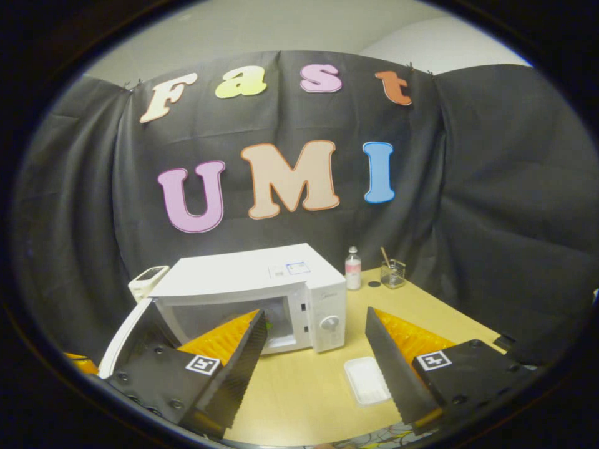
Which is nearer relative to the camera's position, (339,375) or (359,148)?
(339,375)

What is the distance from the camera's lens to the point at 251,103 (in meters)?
0.651

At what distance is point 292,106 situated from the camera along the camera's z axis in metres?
0.677

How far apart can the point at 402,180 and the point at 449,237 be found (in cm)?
43.3

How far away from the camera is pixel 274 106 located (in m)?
0.666

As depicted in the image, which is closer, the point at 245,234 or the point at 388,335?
the point at 388,335

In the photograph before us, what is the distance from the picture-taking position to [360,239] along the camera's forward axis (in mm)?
841

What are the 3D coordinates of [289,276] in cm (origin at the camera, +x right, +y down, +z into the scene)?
(-2.1, 12.2, 40.2)

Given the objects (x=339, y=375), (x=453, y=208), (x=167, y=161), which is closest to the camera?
(x=339, y=375)

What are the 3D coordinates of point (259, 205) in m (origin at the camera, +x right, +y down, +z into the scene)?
(-0.149, -0.081, 0.737)

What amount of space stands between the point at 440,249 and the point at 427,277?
0.644ft

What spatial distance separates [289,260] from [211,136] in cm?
61.0

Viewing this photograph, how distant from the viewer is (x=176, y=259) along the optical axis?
0.724 metres

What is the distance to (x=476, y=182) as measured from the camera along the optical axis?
629mm

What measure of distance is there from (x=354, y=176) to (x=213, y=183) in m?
0.554

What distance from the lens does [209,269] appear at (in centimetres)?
44.8

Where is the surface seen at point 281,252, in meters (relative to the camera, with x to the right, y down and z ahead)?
(-0.052, 0.090, 0.553)

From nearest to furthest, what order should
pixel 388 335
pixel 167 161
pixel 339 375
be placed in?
pixel 388 335, pixel 339 375, pixel 167 161

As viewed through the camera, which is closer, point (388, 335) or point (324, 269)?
point (388, 335)

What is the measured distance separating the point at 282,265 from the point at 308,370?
303 millimetres

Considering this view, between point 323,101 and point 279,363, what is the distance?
1.035 meters

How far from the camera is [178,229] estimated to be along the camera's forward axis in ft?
2.313

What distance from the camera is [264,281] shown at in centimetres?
38.2
